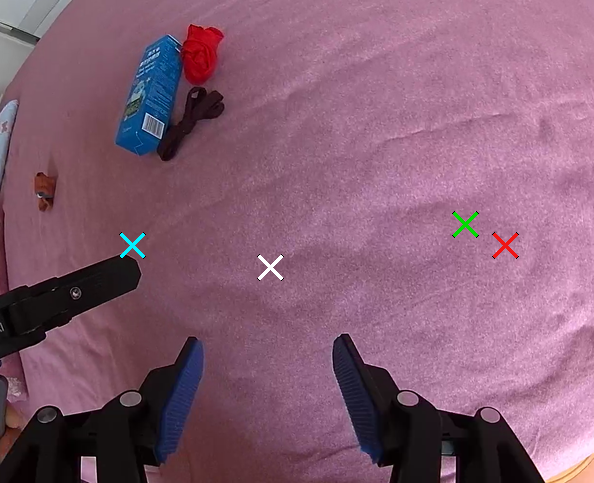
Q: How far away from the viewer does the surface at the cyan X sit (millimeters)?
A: 336
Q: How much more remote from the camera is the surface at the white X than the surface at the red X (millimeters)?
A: 71
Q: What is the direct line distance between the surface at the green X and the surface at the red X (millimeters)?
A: 39
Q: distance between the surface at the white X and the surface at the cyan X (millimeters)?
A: 199
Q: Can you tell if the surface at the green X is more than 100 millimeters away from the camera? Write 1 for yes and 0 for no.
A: 1
